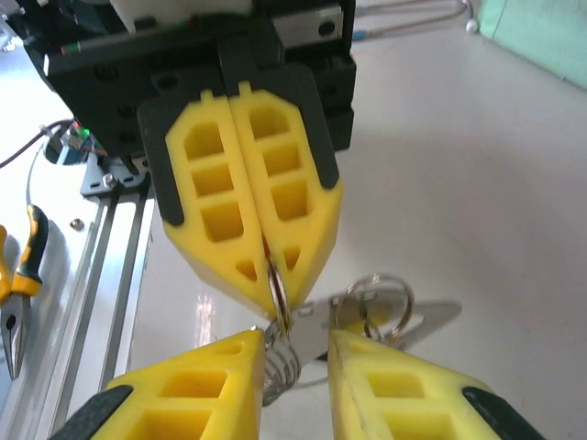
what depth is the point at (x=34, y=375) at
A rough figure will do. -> 26cm
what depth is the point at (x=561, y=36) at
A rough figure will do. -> 32cm
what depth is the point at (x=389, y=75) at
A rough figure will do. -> 39cm
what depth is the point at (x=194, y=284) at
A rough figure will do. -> 28cm
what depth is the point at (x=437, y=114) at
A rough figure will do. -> 35cm
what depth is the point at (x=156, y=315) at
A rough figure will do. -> 27cm
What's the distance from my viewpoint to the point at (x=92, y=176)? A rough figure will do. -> 36cm
